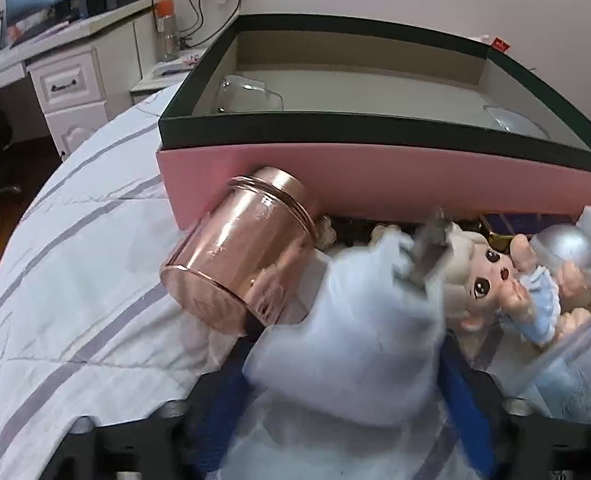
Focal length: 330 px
Q: I'd like the distance from the camera to the spot at 175,440.
A: Roughly 6.5 cm
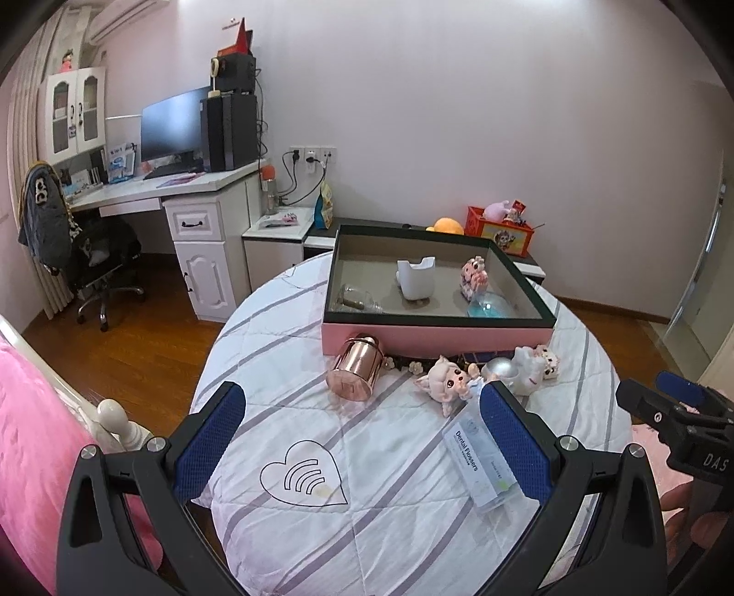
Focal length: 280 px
Q: I'd like the distance from the camera to the spot at 306,110.
A: Roughly 117.5 cm
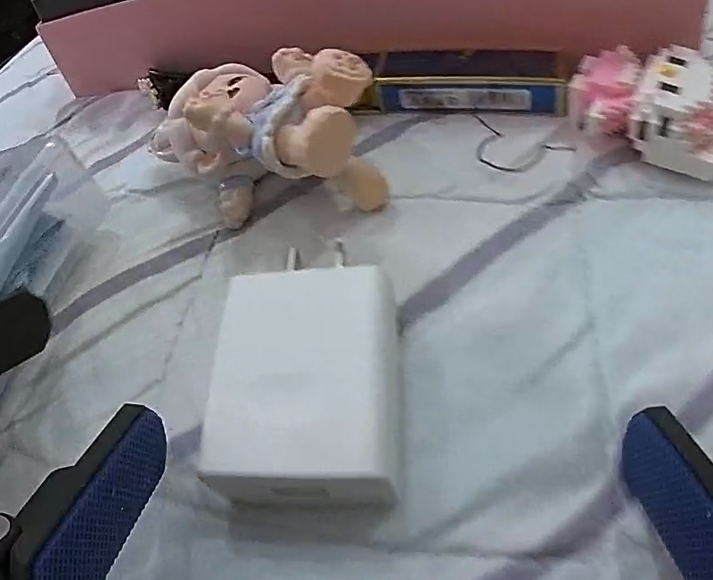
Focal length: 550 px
Q: I'd like the distance from the camera to the spot at 145,178.
A: Roughly 18.7 cm
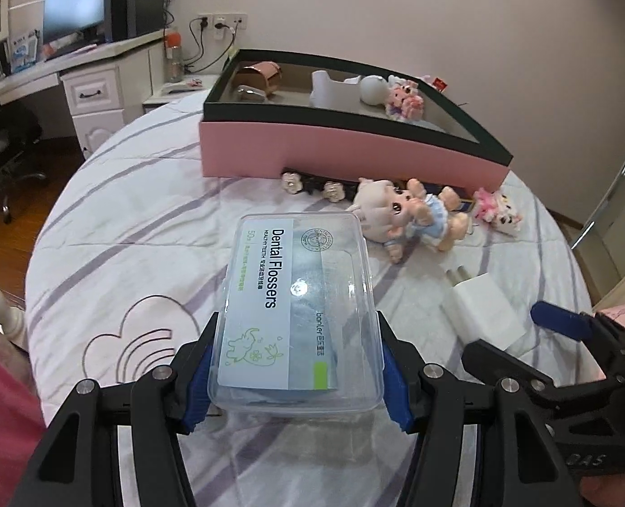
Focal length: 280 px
Q: I'd like the distance from the camera to the spot at 365,463.
A: Roughly 9.1 cm
